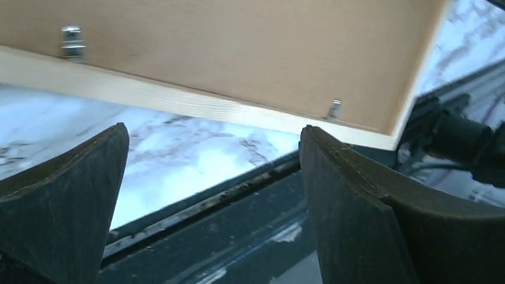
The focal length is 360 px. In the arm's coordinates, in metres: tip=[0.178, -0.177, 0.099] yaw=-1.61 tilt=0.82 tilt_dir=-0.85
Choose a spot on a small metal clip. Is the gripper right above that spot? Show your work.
Small metal clip: pixel (72, 43)
Going straight down, the gripper lands at: (137, 87)
Gap right in the image ≈ -0.030 m
Gap up in the image ≈ 0.028 m
Image right, in the arm's axes = (cos(yaw), sin(yaw)) = (cos(-1.61), sin(-1.61)) = (-0.039, -0.999)
Image up, in the arm's axes = (-sin(yaw), cos(yaw)) = (0.999, -0.039)
Move = gap right × image right + gap up × image up = -0.030 × (-0.039, -0.999) + 0.028 × (0.999, -0.039) = (0.029, 0.029) m
New position = tip + move = (0.178, -0.177) + (0.029, 0.029) = (0.207, -0.148) m
Distance to move = √(0.029² + 0.029²) = 0.041 m
Lined up (within 0.02 m)? 0.041 ≥ 0.02, so no
